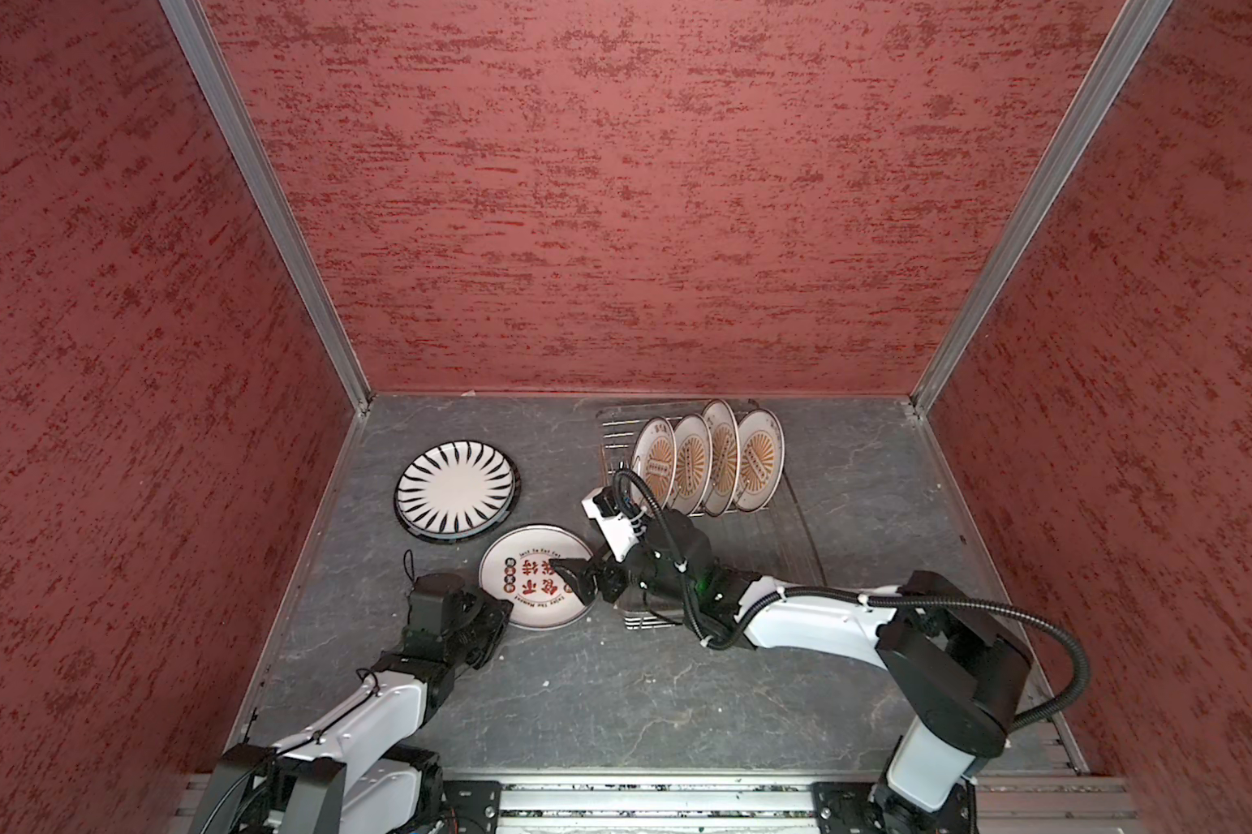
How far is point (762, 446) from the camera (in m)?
1.01
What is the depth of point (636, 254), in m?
1.02
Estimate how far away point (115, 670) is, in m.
0.66
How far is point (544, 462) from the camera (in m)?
1.14
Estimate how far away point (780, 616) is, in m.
0.60
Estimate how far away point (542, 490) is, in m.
1.09
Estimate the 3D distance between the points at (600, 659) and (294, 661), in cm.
46.1
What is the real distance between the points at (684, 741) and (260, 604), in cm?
68.8
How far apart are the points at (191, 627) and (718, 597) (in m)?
0.69
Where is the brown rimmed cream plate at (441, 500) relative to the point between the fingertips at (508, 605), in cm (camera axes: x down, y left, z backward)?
-15.2, 14.2, -13.1
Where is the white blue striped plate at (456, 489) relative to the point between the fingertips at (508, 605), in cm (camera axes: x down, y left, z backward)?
-17.0, 12.3, -15.3
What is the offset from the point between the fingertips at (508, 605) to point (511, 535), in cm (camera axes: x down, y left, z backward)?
-9.8, 1.0, -8.4
